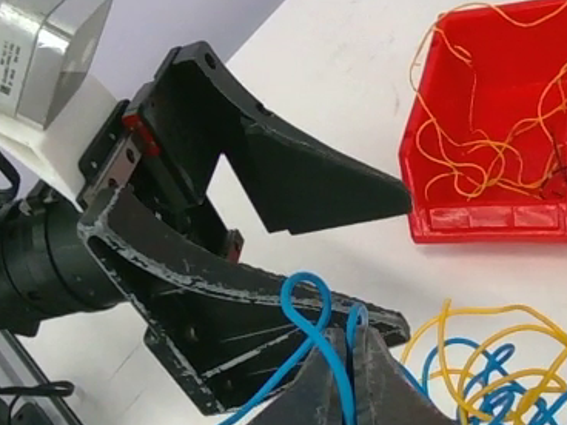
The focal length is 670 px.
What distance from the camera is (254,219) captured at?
2.005ft

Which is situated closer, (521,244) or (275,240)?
(521,244)

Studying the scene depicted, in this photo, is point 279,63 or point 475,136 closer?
point 475,136

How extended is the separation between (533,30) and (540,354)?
0.796ft

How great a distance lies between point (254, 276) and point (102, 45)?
590 millimetres

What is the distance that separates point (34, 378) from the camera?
62.2cm

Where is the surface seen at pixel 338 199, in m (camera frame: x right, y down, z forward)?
(0.028, -0.006, 0.324)

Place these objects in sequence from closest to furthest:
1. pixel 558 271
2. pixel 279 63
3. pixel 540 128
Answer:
pixel 558 271 < pixel 540 128 < pixel 279 63

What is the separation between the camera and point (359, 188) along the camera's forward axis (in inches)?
12.54

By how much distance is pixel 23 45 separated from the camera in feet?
0.72

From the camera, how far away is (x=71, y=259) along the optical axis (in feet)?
0.92

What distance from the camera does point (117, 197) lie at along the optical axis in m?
0.22

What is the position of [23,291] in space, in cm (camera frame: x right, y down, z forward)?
(-10.9, 3.4, 29.4)

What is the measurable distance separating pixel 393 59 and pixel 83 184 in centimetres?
45.8

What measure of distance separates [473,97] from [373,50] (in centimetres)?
16.0

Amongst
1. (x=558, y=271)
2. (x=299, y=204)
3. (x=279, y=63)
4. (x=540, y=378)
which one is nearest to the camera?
(x=299, y=204)

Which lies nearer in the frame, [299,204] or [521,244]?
[299,204]

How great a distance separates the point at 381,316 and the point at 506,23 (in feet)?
1.09

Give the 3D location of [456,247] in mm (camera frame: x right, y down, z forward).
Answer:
(129, 26, 483)

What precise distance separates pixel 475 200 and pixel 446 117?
67 millimetres

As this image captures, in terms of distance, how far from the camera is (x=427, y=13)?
66.4 cm

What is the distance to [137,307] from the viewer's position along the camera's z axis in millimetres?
232

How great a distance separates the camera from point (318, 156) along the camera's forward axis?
0.31 meters
